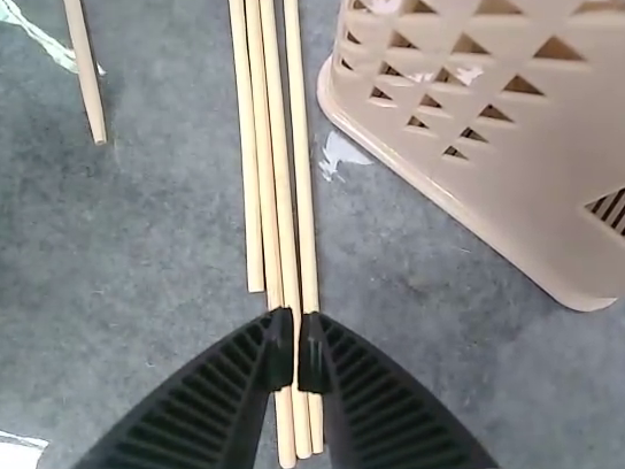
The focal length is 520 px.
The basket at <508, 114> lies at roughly 13.2 cm from the camera.
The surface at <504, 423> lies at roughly 18.4 cm from the camera.
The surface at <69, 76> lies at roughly 20.4 cm from the camera.
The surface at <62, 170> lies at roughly 19.6 cm from the camera.
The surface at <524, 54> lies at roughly 11.2 cm from the camera.
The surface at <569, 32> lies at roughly 10.0 cm from the camera.
